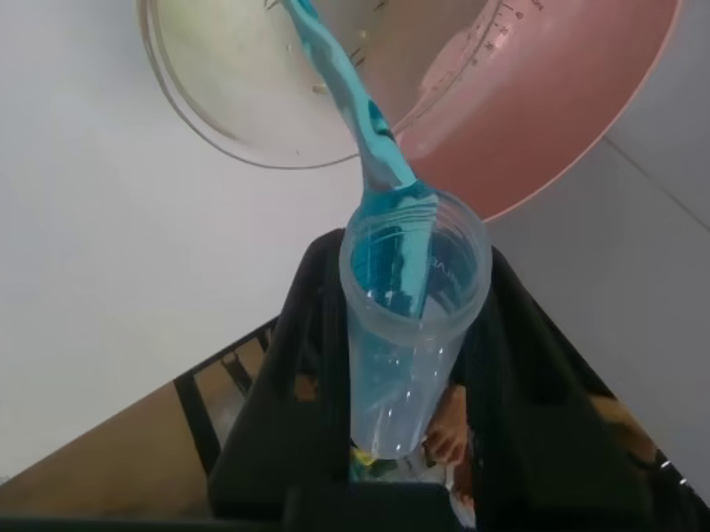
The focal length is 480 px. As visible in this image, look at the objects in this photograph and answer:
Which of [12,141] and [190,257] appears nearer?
[12,141]

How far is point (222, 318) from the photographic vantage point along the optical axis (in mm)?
362

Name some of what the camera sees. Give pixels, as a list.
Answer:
- beaker [232, 89]
- tube [408, 355]

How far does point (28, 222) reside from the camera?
21.5 centimetres

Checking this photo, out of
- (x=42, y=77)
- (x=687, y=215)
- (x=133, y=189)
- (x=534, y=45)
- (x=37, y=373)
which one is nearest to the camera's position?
(x=42, y=77)

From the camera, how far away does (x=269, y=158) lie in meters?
0.256

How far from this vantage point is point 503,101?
274 mm

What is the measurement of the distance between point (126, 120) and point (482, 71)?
18.2 cm

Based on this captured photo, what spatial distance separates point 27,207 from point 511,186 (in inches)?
9.51

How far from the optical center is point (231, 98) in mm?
216

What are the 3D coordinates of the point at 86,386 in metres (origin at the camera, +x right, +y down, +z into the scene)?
(-0.192, 0.086, 0.343)

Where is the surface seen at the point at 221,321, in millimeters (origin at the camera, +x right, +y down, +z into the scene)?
(-101, 42, 366)

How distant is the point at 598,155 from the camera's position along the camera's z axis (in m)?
0.408

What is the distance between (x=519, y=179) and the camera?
0.275m

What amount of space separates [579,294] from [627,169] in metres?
0.159

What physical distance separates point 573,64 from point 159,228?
235 mm

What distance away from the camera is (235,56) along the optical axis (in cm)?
20.2

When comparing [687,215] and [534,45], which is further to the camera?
[687,215]
